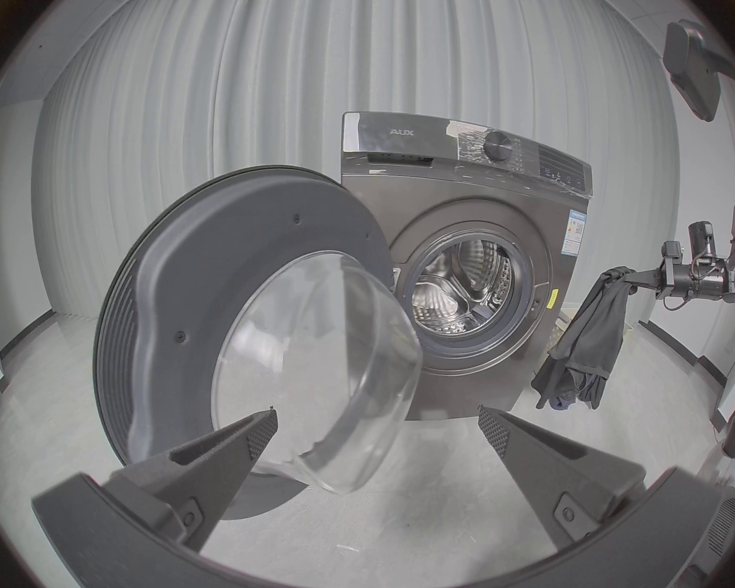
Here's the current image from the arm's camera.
does the camera sit more than 400 mm from the point at (x=283, y=205)
1: No
2: Yes
1
does the camera sit more than 400 mm from the point at (x=476, y=270)
1: Yes
2: No
1
does the camera sit more than 600 mm from the point at (x=535, y=176)
1: No
2: Yes
1
does the camera sit more than 300 mm from the point at (x=525, y=290)
1: Yes
2: No
1
does the camera sit more than 100 mm from the point at (x=346, y=227)
1: No
2: Yes
2
